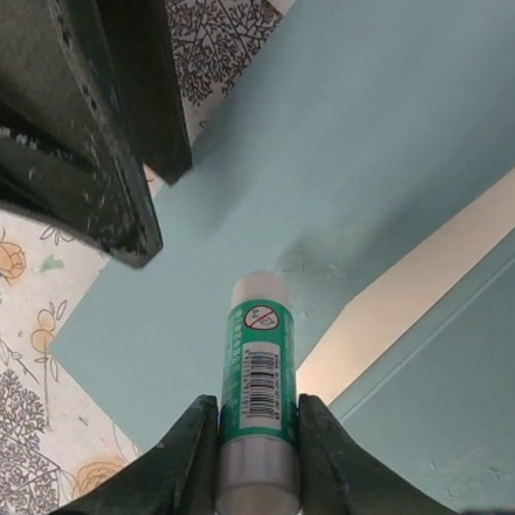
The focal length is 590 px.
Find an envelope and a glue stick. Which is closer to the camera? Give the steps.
Envelope: pixel (399, 99), depth ≈ 19.2 cm
Glue stick: pixel (258, 478), depth ≈ 12.4 cm
Depths: 12.4 < 19.2
Closer to the camera: glue stick
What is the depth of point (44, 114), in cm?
14.4
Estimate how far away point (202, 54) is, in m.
0.21
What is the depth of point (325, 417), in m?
0.12
